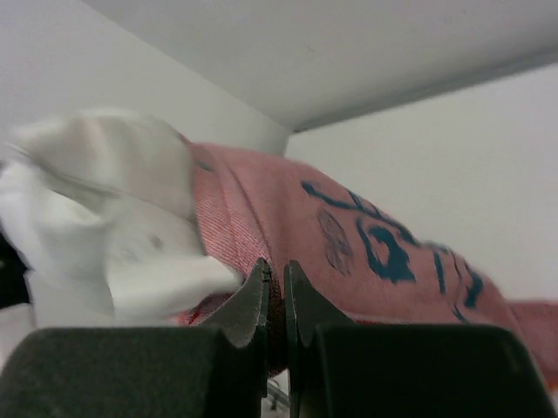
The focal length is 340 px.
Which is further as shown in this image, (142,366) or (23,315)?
(23,315)

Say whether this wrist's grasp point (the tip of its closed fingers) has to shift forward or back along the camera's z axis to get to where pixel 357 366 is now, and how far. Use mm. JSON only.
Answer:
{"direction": "back", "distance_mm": 117}

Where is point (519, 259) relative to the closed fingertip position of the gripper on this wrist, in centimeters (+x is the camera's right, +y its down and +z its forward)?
(34.0, 4.7, 33.8)

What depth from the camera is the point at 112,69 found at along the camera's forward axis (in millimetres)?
868

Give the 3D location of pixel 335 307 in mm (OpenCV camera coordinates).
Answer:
(14, 25, 90)

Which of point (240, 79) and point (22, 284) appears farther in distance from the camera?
point (240, 79)

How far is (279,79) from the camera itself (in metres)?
0.904

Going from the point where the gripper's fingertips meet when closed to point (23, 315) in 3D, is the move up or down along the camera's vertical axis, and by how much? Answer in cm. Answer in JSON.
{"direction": "down", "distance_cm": 13.3}

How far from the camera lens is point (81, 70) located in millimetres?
827

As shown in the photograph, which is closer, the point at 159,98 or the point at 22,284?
the point at 22,284

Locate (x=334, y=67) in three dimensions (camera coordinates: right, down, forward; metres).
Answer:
(0.117, -0.330, 0.782)

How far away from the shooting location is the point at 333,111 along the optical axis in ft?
3.180

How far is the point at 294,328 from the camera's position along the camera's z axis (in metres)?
0.076

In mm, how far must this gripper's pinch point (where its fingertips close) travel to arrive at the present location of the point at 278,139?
1080

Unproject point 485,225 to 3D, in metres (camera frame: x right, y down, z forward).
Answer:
(0.322, 0.023, 0.542)

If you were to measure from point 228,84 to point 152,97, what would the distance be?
8.80 inches

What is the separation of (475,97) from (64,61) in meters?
0.906

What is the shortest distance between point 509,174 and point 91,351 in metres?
0.638

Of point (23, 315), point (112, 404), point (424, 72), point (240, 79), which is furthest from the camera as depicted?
point (240, 79)

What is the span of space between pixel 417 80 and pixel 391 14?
18.4cm

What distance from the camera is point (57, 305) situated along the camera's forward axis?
0.780m

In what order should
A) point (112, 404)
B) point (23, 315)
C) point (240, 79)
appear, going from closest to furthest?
point (112, 404), point (23, 315), point (240, 79)

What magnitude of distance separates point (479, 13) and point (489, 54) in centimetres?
9.6

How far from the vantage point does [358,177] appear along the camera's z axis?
0.802m

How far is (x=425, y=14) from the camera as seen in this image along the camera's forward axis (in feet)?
1.855

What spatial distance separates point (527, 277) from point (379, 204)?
30.6 centimetres

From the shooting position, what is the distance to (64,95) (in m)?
0.809
